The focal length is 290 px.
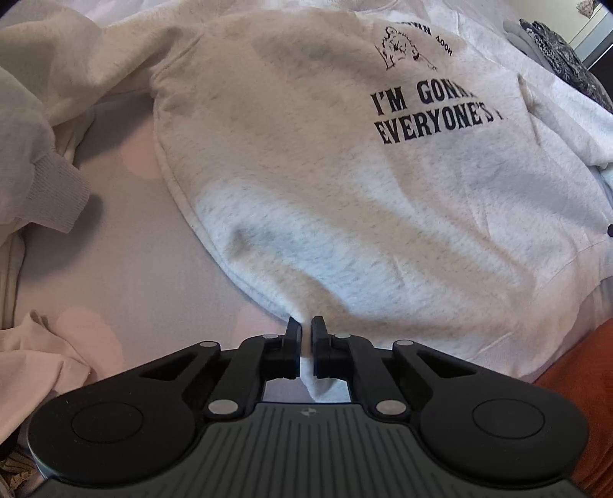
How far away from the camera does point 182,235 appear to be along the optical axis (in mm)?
177

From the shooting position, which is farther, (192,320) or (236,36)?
(236,36)

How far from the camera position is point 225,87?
183 millimetres

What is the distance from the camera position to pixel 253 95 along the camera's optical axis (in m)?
0.183

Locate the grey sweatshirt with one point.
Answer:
(345, 199)

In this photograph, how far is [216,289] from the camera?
6.80 inches

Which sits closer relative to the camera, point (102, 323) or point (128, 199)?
point (102, 323)

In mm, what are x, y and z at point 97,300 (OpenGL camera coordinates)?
(-147, -32, -157)

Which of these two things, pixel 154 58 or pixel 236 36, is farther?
pixel 236 36

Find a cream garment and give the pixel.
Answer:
(34, 352)

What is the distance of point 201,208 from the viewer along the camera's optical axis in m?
0.160

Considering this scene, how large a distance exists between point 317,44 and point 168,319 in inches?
9.35

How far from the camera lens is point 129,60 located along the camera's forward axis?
14.6 cm

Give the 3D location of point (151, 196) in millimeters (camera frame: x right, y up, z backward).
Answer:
(-113, 42, -180)

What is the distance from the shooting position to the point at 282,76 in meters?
0.191

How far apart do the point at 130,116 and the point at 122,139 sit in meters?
0.026

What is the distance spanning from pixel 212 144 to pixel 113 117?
12.6cm

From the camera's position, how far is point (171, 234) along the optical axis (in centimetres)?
17.6

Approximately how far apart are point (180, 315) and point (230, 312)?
0.108 ft
